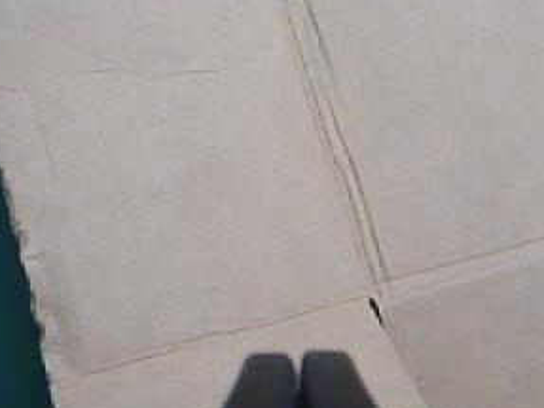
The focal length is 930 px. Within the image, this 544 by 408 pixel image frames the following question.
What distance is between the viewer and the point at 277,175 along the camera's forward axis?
0.288 meters

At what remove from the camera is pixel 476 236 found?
28.3 cm

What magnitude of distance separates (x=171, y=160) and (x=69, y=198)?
3.3 centimetres

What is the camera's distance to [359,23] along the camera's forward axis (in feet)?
0.964

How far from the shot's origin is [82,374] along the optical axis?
0.279 meters

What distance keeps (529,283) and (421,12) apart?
0.298ft

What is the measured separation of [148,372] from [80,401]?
0.021 metres

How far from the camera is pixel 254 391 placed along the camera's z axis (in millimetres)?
104

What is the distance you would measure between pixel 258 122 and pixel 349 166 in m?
0.031

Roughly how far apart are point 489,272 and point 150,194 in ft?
0.347

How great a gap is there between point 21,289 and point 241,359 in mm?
70

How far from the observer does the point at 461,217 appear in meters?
0.284

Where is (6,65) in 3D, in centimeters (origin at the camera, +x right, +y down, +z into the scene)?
(-8.3, -4.4, 29.6)

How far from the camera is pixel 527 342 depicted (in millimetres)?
277

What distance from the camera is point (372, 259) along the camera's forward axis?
0.927 feet

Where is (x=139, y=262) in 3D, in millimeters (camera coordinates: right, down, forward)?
(-40, 18, 285)

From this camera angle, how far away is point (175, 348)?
11.04 inches

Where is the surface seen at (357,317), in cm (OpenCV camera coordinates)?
(2.5, 3.4, 27.9)
